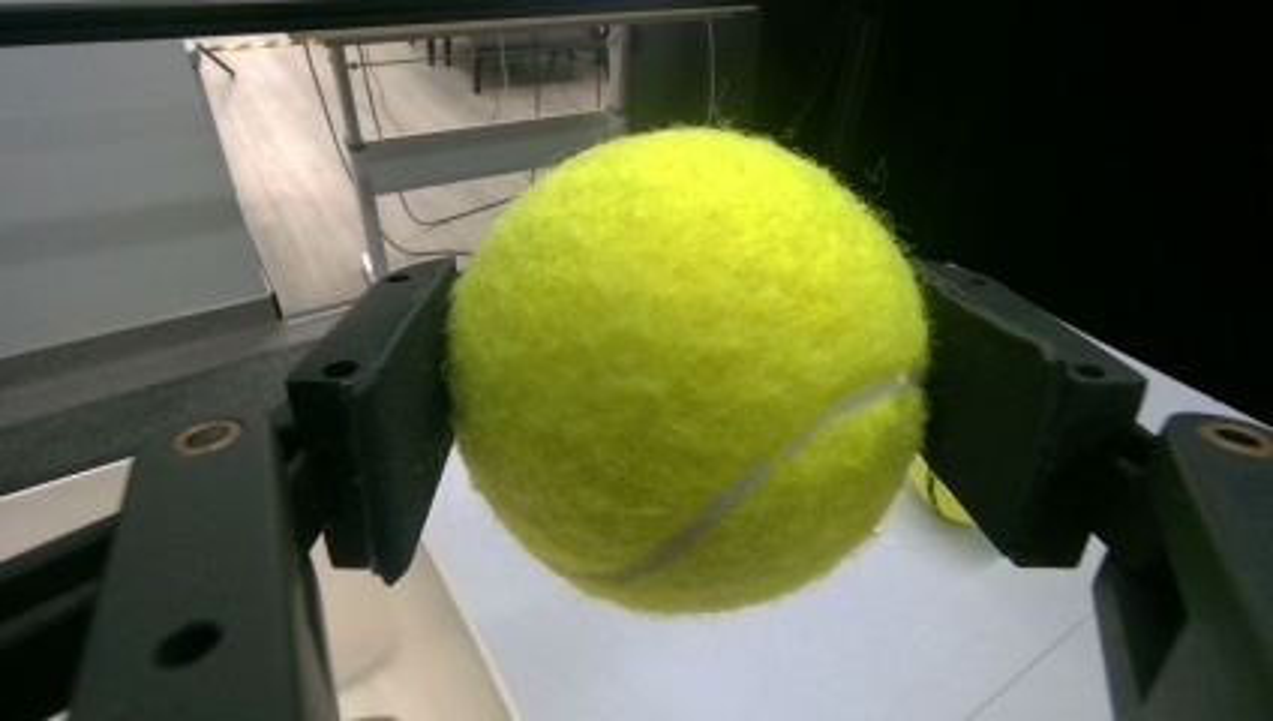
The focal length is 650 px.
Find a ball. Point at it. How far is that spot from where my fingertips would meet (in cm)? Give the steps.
Where the fingertips would meet: pixel (664, 332), depth ≈ 10.8 cm
Ball: pixel (683, 368), depth ≈ 7.7 cm
Forward = object depth - fingertip depth = 7.7 - 10.8 = -3.1 cm
Right of the fingertips ≈ 0.1 cm
Down from the fingertips ≈ 0.6 cm
Distance = sqrt(forward^2 + right^2 + down^2) = sqrt((-3.1)^2 + 0.1^2 + 0.6^2) = 3.2 cm
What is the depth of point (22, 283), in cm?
136.1
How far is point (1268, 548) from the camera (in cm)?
5.7
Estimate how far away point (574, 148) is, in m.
2.04
